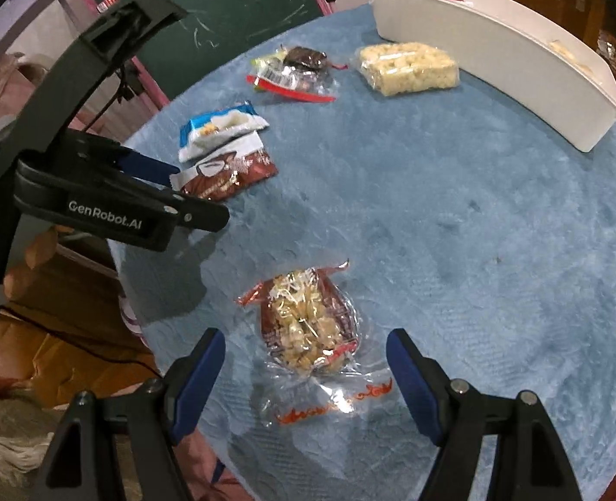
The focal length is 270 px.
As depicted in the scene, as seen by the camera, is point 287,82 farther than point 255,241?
Yes

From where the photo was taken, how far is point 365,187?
16.6 centimetres

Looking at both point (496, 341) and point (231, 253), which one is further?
point (231, 253)

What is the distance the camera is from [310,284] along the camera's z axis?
12.3 centimetres

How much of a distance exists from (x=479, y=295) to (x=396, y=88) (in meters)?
0.178

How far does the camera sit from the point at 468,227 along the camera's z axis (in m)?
0.143

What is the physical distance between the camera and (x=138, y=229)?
0.096 m

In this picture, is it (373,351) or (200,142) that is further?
(200,142)

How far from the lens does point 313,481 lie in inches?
4.06

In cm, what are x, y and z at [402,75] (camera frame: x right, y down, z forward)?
(8.0, -14.9, 17.8)

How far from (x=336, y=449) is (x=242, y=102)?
11.53 inches

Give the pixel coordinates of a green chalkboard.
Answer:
(227, 6)

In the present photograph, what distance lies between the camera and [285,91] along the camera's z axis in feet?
0.689

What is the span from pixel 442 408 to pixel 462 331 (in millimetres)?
74

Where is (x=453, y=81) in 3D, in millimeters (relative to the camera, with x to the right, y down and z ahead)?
(137, -160, 184)

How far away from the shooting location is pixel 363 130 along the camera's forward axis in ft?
0.613

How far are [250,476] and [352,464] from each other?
0.060m

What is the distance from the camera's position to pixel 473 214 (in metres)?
0.145

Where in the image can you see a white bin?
[499,45]
